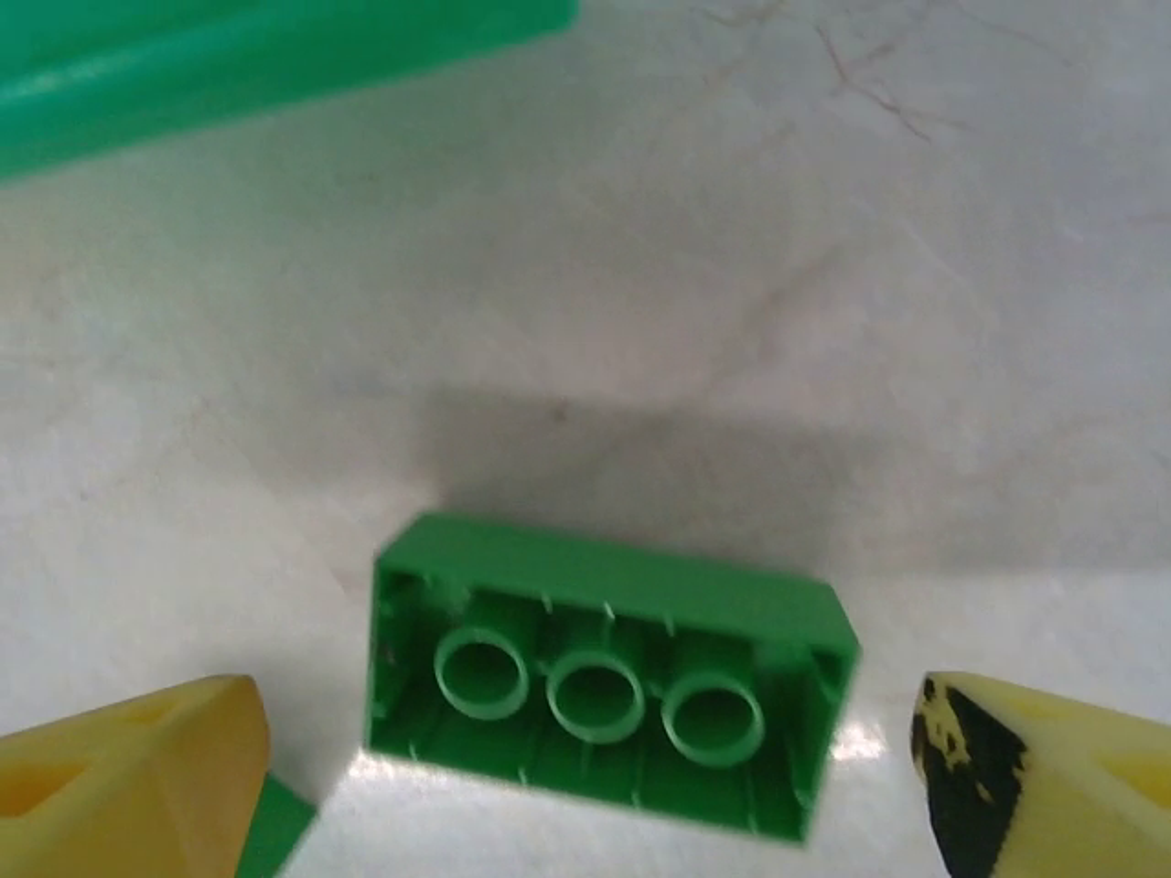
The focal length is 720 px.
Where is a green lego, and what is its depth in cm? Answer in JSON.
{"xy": [692, 677], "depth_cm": 9.5}
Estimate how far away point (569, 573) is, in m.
0.099
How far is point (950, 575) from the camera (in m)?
0.108
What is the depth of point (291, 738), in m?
0.132
